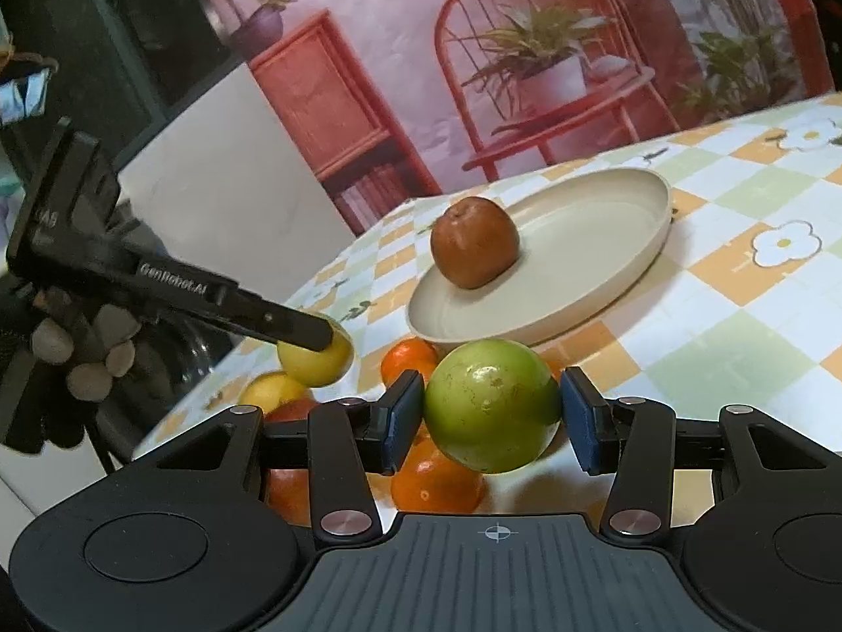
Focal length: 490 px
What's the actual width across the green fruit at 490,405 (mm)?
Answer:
Roughly 39 mm.
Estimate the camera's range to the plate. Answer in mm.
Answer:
I'd estimate 344 mm.
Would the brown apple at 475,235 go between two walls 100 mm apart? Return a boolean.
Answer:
True
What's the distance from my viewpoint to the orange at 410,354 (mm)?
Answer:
Estimated at 271 mm.
